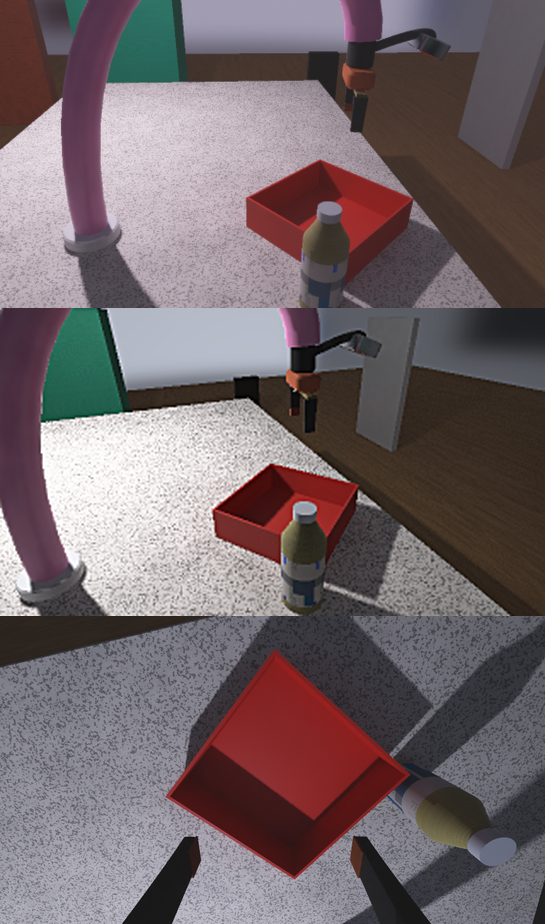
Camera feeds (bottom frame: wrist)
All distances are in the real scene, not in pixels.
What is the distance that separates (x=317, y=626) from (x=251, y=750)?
172mm

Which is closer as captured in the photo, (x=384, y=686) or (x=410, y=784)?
(x=410, y=784)

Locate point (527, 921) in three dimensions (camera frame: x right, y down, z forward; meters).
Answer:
(0.508, 0.303, 0.458)

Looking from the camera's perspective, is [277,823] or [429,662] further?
[277,823]

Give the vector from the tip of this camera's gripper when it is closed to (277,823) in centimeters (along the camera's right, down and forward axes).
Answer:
(0.7, 3.8, 23.0)

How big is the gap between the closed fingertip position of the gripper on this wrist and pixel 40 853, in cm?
47.4

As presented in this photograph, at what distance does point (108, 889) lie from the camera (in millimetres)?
415

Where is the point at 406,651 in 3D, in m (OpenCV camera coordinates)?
(0.166, -0.147, 0.284)

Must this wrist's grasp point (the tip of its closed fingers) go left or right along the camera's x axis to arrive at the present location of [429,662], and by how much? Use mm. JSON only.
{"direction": "right", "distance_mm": 197}

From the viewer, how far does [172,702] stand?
302mm

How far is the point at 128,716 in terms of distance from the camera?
0.31 metres

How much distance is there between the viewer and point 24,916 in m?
0.44

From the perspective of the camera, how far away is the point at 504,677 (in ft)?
0.97

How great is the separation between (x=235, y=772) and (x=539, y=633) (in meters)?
0.42

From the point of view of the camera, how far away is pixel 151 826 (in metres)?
0.37

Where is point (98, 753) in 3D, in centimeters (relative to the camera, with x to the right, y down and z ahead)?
(-24.6, -2.4, 32.5)

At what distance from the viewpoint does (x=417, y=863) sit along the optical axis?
40.3cm

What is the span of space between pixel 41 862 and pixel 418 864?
651 mm

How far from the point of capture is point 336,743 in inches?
12.64

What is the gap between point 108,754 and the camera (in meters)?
0.33

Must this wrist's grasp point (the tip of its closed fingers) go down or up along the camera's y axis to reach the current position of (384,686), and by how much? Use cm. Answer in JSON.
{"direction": "up", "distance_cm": 15.5}

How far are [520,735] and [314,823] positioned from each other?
0.32 meters

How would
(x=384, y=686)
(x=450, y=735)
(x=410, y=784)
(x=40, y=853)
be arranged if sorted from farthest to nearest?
(x=40, y=853)
(x=450, y=735)
(x=384, y=686)
(x=410, y=784)

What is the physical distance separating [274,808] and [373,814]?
0.521ft

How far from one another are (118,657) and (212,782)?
7.66 inches

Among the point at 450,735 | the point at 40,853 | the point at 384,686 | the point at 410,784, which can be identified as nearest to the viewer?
the point at 410,784
